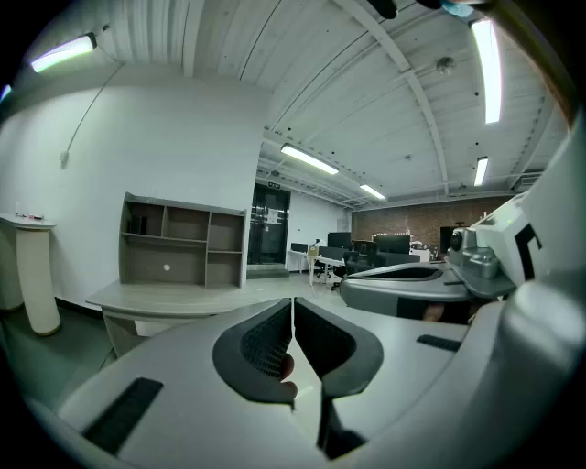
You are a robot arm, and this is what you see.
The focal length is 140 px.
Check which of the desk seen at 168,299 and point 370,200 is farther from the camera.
point 370,200

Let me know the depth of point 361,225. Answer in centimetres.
approximately 533.0 centimetres

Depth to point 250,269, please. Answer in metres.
approximately 3.568 metres

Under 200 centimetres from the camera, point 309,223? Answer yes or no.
no

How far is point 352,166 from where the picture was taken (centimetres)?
approximately 286.8 centimetres

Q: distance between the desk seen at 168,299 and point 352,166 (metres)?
approximately 3.645 metres

